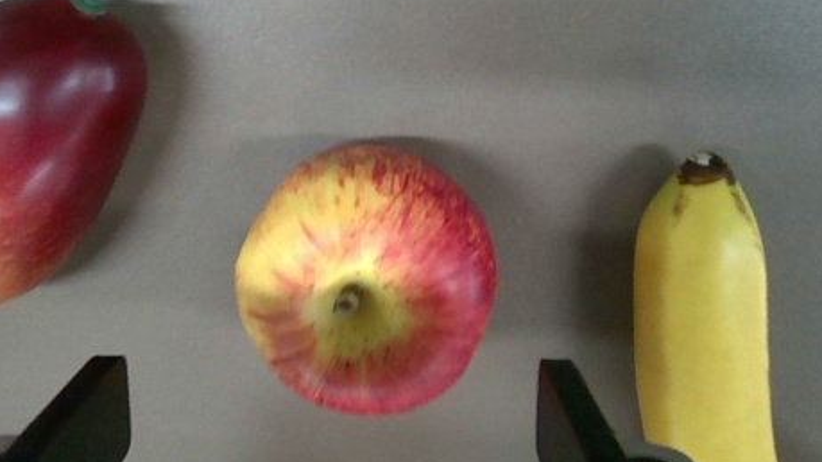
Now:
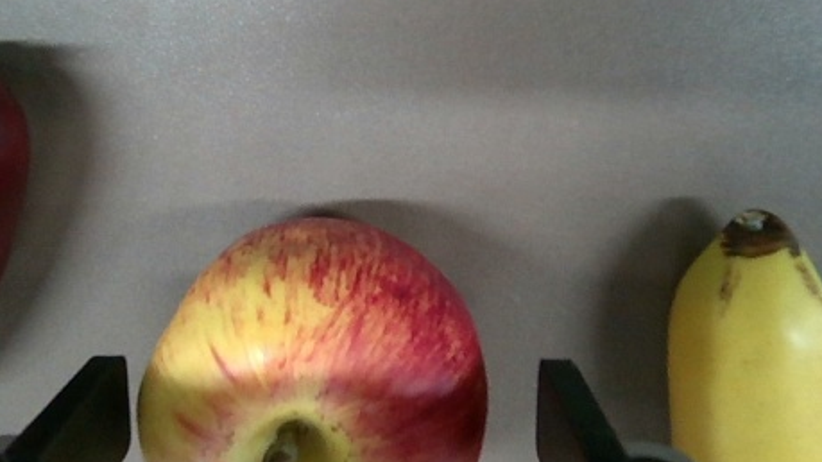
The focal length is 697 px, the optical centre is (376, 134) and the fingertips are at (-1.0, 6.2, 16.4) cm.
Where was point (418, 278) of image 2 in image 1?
[448, 185]
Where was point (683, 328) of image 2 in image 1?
[645, 238]
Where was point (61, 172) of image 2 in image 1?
[159, 105]
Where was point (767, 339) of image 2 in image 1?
[706, 245]
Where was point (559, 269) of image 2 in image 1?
[553, 194]
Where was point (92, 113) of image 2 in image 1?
[187, 58]
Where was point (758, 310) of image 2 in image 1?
[701, 224]
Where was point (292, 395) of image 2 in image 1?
[358, 258]
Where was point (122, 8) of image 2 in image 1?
out of view
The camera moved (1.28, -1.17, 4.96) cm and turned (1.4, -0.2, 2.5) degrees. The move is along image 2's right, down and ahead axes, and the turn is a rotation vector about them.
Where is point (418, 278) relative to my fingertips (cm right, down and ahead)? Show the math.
Same point in image 1: (448, 185)
Lens distortion: small
Without the rotation = (448, 185) rotated by (-1.4, 0.2, -2.5) degrees = (453, 199)
Parallax in y = 199 − 278 = -79 px
Pixels from centre = 199 − 134 = 65 px
Depth = (focal length × move down − pixels from centre × move ahead) ÷ parallax = (697 × (-1.17) − 65 × 4.96) ÷ (-79) = (-815.49 − 322.4) ÷ (-79) = -1137.89 ÷ (-79) = 14.4 cm
Right of the camera = (x − centre x) × depth ÷ focal length = (418 − 376) × 14.4 ÷ 697 = 0.9 cm
Down from the camera = (y − centre y) × depth ÷ focal length = (278 − 134) × 14.4 ÷ 697 = 3.0 cm
From the fingertips = (right, down, depth) − fingertips = (0.9, 3.0, 14.4) − (-1.0, 6.2, 16.4) = (1.9, -3.2, -2.0) cm
If I closed now, would that point be between the fingertips? no
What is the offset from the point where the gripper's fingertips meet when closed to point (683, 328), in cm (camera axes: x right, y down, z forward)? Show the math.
Same point in image 1: (645, 238)
Lens distortion: small
Without the rotation = (645, 238) rotated by (-1.4, 0.2, -2.5) degrees = (653, 244)
Parallax in y = 244 − 328 = -84 px
Pixels from centre = 244 − 134 = 110 px
Depth = (focal length × move down − pixels from centre × move ahead) ÷ parallax = (697 × (-1.17) − 110 × 4.96) ÷ (-84) = (-815.49 − 545.6) ÷ (-84) = -1361.09 ÷ (-84) = 16.2 cm
Right of the camera = (x − centre x) × depth ÷ focal length = (683 − 376) × 16.2 ÷ 697 = 7.1 cm
Down from the camera = (y − centre y) × depth ÷ focal length = (328 − 134) × 16.2 ÷ 697 = 4.5 cm
From the fingertips = (right, down, depth) − fingertips = (7.1, 4.5, 16.2) − (-1.0, 6.2, 16.4) = (8.1, -1.7, -0.2) cm
If I closed now, would that point be between the fingertips? no
